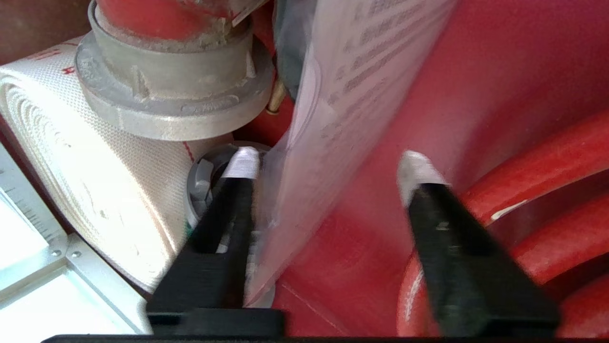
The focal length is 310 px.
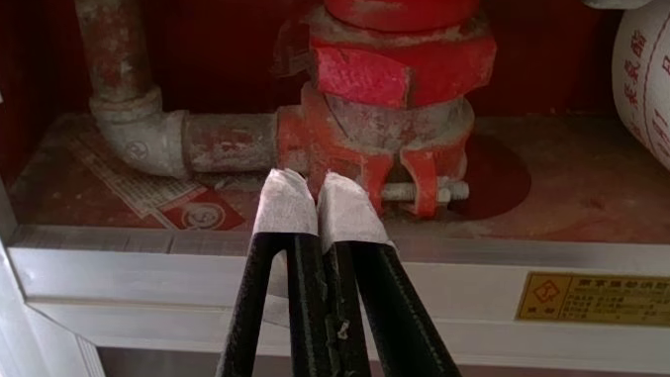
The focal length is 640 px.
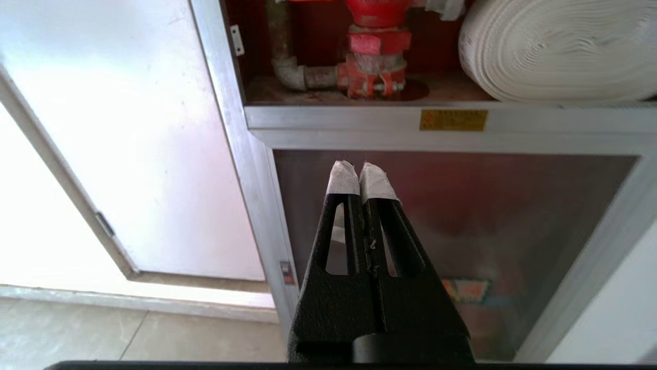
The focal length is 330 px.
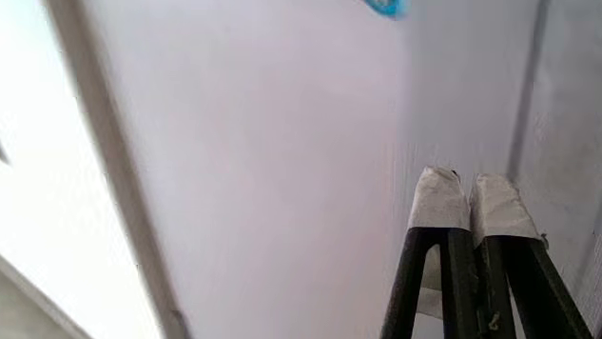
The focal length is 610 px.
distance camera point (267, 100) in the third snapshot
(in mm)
approx. 562 millimetres
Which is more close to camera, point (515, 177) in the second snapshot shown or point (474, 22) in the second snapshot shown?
point (474, 22) in the second snapshot shown
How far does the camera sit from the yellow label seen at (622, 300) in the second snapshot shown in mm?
approx. 330 millimetres
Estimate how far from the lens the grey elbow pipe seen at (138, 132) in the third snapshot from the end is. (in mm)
approx. 361 millimetres
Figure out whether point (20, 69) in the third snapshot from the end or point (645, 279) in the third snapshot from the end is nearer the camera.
point (645, 279) in the third snapshot from the end
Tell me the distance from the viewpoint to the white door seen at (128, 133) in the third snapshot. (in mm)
approx. 846 millimetres
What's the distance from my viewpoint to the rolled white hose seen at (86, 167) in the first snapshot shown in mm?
approx. 235 millimetres
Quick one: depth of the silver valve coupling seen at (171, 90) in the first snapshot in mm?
approx. 146 millimetres
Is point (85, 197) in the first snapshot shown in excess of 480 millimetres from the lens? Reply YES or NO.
NO
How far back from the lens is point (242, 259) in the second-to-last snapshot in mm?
approx. 1118 millimetres
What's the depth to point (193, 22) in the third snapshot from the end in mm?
approx. 424 millimetres
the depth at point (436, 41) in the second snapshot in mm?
approx. 310 millimetres
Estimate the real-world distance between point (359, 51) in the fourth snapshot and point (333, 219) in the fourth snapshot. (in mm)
approx. 204 millimetres
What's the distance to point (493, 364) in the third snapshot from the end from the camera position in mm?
approx. 361 millimetres
